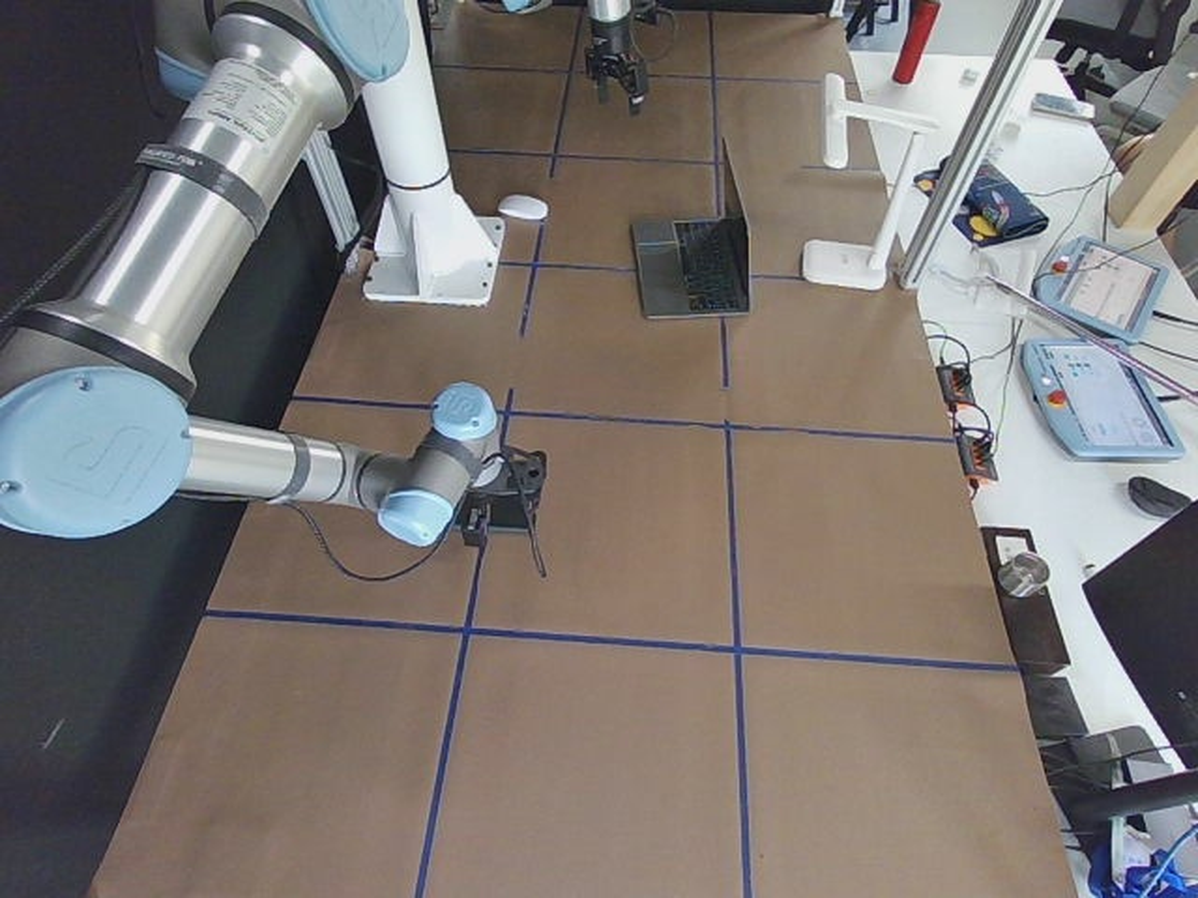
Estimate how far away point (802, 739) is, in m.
0.936
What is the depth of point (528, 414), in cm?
125.6
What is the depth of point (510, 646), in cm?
100.9
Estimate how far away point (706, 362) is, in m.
1.324
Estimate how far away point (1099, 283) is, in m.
1.847
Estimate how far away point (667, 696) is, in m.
0.968
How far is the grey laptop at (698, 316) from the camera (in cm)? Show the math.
Physical span: about 20.5 cm
Opposite edges: (648, 318), (749, 313)
Span in the image = sqrt((749 - 648)^2 + (318 - 313)^2) = 101 px
Focal length: about 690 px
Distance from the camera = focal length * physical span / span in the image = 690 * 20.5 / 101 = 140.0 cm
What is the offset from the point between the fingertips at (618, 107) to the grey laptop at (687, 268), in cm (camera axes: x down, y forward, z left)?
29.5, 9.7, -15.0
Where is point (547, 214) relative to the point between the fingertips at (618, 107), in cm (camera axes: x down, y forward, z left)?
14.8, 19.5, 15.5
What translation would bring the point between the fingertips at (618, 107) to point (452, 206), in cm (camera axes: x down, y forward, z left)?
20.5, -2.5, 32.5
